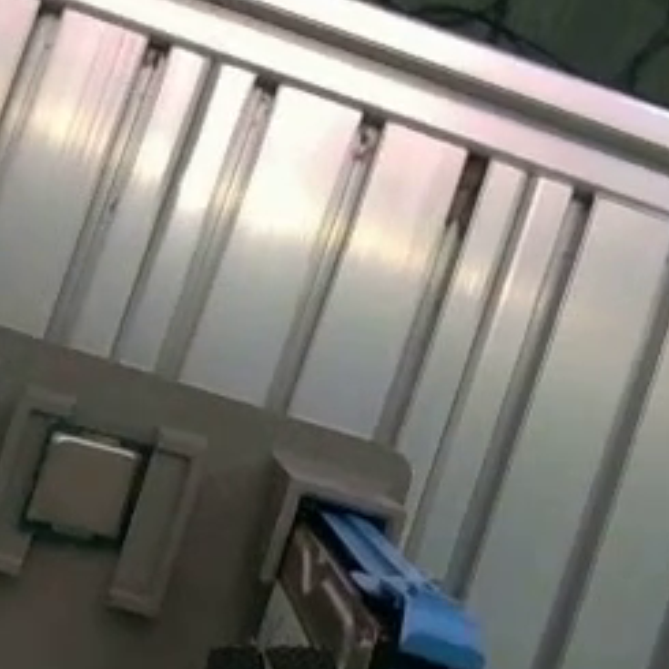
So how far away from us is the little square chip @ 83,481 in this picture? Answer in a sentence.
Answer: Relative to the camera, the little square chip @ 83,481 sits at a depth of 35.7 centimeters.
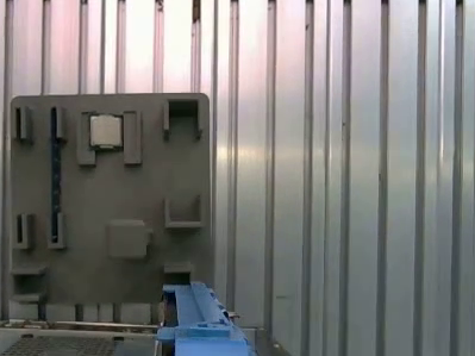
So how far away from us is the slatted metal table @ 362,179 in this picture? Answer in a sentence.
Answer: Relative to the camera, the slatted metal table @ 362,179 sits at a depth of 49.9 centimeters.
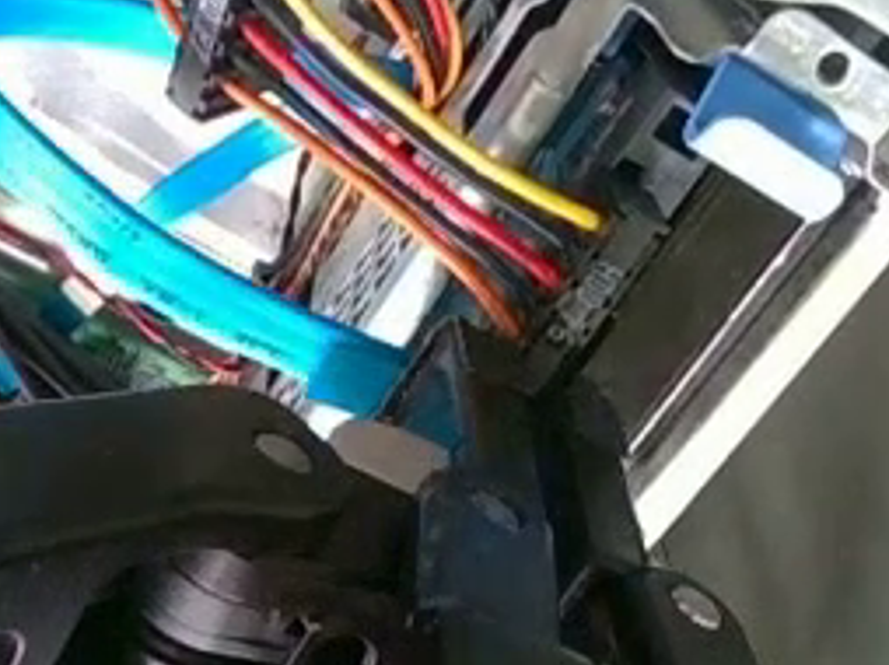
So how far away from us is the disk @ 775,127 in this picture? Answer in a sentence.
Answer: Relative to the camera, the disk @ 775,127 sits at a depth of 13.7 centimeters.
